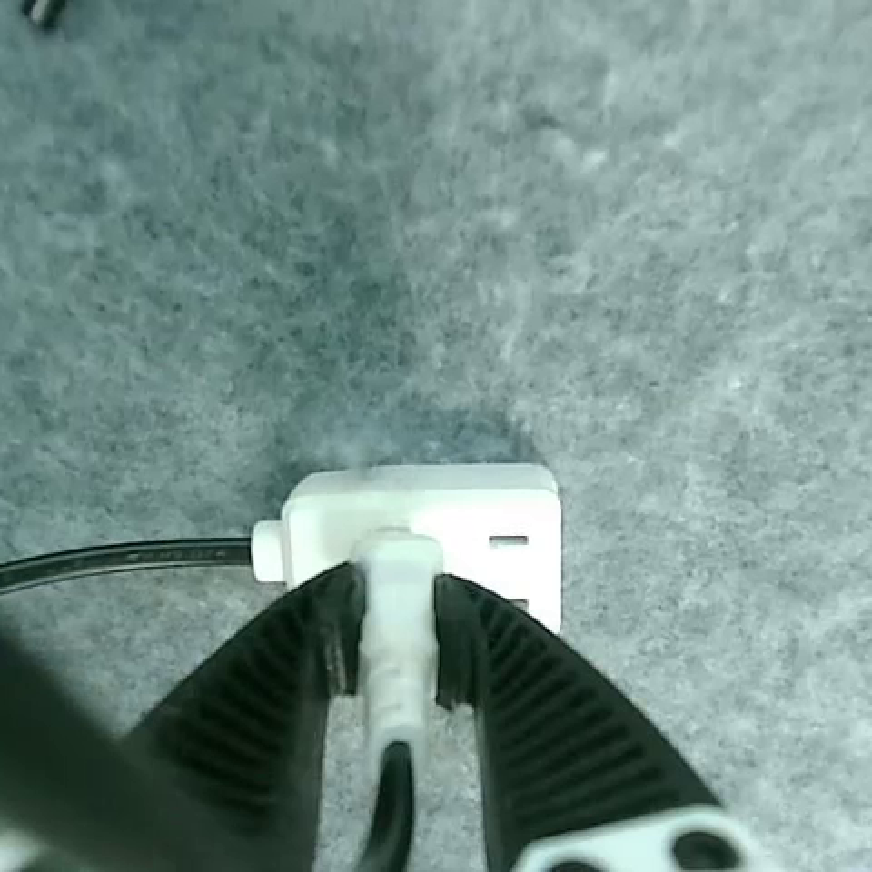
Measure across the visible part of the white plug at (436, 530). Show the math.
Physical size ≈ 4.6 cm
Opposite edges: (283, 505), (561, 551)
Size in pixels = √((561 - 283)² + (551 - 505)²) = 282 px
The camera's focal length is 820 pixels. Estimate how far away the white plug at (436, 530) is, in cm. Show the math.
Depth = focal length × physical size / size in pixels = 820 × 4.6 / 282 = 13.4 cm
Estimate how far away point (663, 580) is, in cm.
16.0
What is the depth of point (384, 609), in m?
0.119
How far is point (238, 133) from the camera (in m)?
0.140
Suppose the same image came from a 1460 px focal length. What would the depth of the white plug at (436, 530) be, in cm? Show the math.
Depth = focal length × physical size / size in pixels = 1460 × 4.6 / 282 = 23.8 cm
